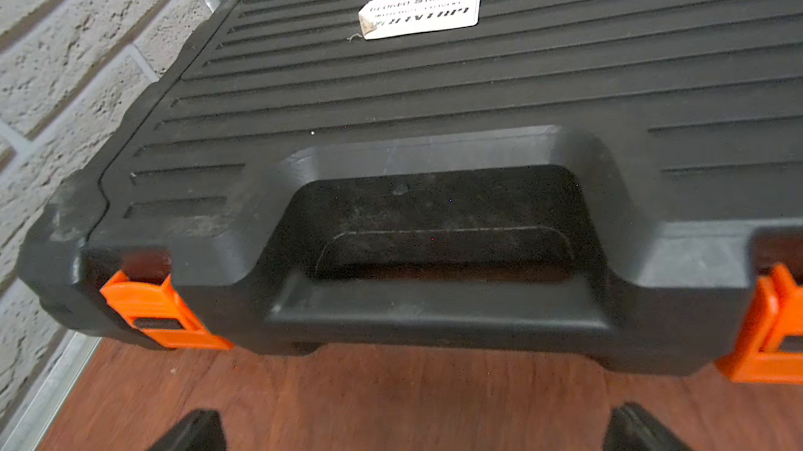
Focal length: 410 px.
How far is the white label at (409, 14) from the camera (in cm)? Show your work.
Real size ~ 6.4 cm
Opposite edges: (359, 22), (480, 3)
Apparent size = sqrt((480 - 359)**2 + (22 - 3)**2) = 122 px
Distance = focal length * real size / apparent size = 410 * 6.4 / 122 = 21.5 cm
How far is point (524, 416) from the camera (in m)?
0.154
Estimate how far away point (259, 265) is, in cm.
14.3
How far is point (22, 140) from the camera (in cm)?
26.2
